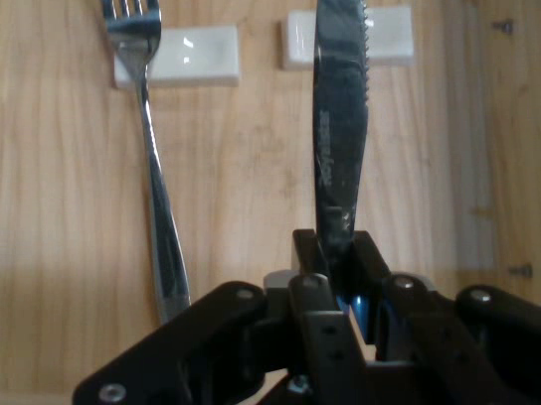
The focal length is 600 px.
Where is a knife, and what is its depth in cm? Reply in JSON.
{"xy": [339, 127], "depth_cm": 16.8}
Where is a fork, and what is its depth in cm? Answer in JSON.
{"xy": [145, 127], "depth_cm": 35.1}
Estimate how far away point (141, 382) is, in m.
0.103
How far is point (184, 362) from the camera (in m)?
0.111
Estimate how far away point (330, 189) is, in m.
0.173
